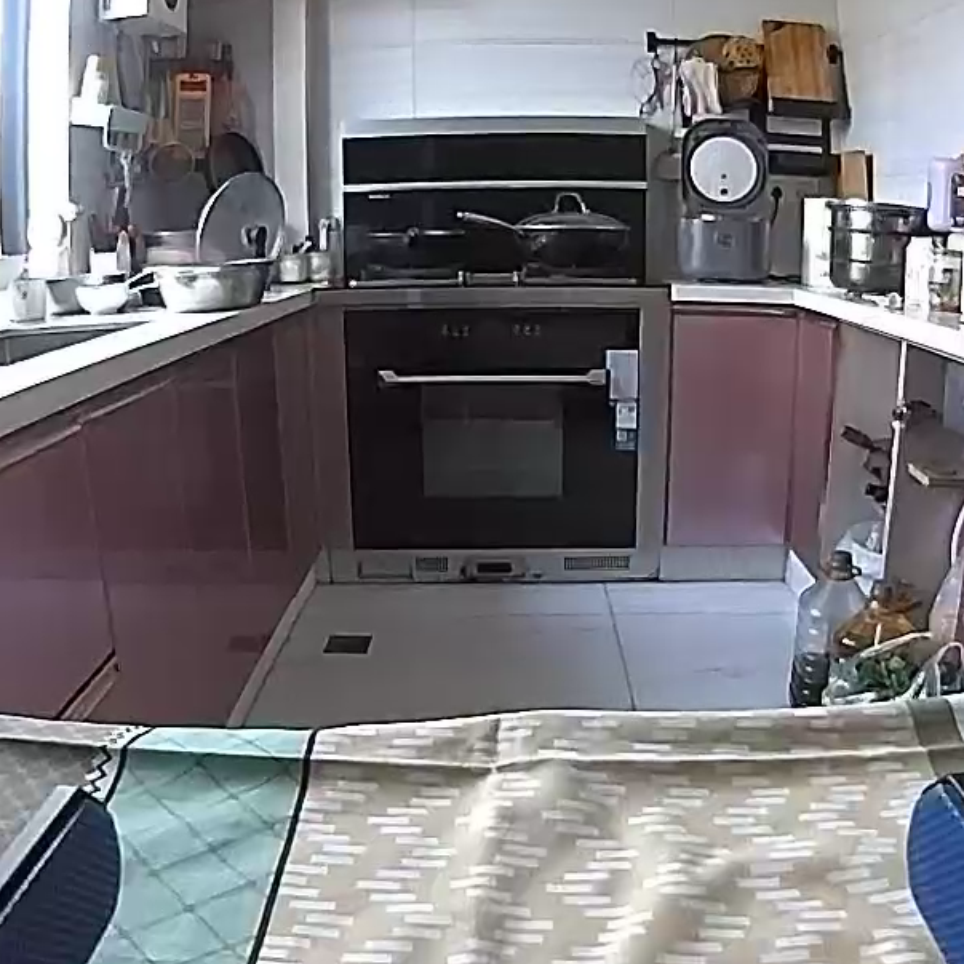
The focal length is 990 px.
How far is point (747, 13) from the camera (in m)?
2.733
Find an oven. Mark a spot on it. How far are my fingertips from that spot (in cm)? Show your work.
Where the fingertips would meet: at (510, 769), depth ≈ 13.1 cm
Oven: at (504, 450), depth ≈ 256.0 cm
Ahead = object depth - fingertip depth = 256.0 - 13.1 = 242.9 cm
Right of the fingertips ≈ -2.1 cm
Down from the fingertips ≈ -19.6 cm
Total distance = √(ahead² + right² + down²) = √(242.9² + (-2.1)² + (-19.6)²) = 243.7 cm
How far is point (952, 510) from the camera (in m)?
1.730
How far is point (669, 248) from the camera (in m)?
2.759
